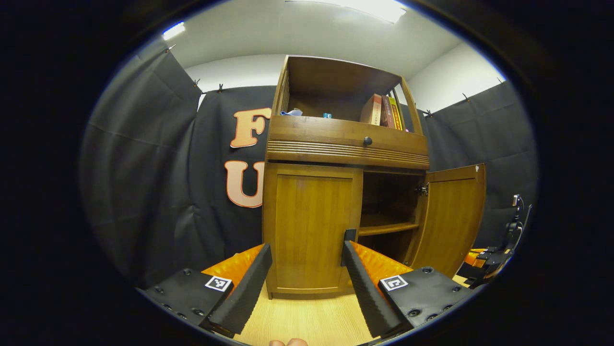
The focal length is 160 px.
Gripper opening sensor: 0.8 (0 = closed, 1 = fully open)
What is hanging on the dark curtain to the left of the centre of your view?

Two large letters, an F above a U, are hanging there.

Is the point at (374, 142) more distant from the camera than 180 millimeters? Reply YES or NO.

YES.

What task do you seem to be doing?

I seem to be opening or closing the doors of a piece of furniture, though one photo can't confirm which.

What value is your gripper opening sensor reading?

It reads 0.8.

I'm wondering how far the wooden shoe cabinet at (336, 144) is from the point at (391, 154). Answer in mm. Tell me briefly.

184 millimeters or so.

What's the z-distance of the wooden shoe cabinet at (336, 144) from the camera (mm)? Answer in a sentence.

It's 418 millimeters away.

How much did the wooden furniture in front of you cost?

I can't tell its price from the photo.

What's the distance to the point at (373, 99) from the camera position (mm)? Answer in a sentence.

I'd estimate 622 millimeters.

